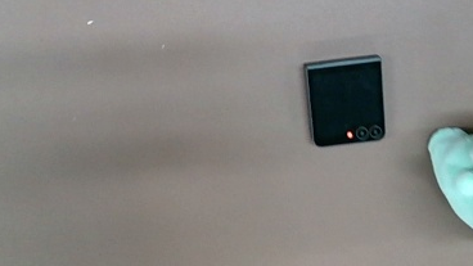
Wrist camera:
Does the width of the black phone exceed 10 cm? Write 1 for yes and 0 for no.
0

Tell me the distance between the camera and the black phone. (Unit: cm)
47.5 cm

